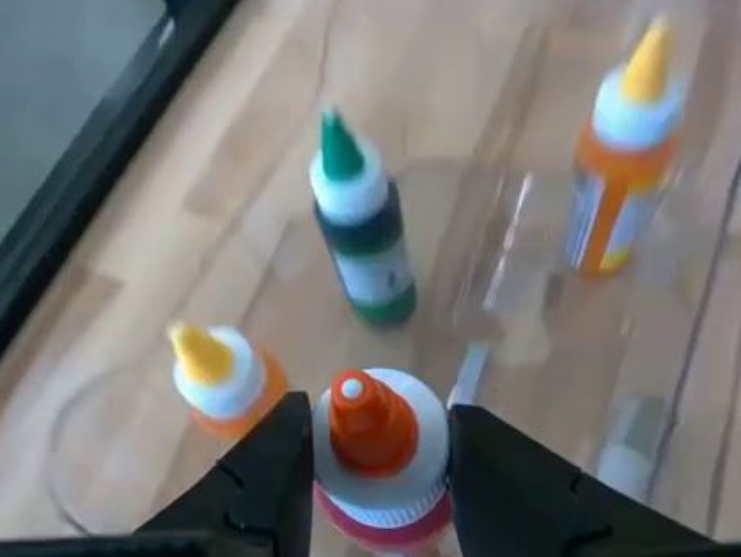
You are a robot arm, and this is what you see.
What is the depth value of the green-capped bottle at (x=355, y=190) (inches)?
That's 8.0 in.
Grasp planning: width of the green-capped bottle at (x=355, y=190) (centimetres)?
Looks like 3.1 cm.
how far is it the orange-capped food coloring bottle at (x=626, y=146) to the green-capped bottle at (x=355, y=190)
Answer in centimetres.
Somewhere around 9.8 cm.
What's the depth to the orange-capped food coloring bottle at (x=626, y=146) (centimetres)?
I'd say 20.3 cm.
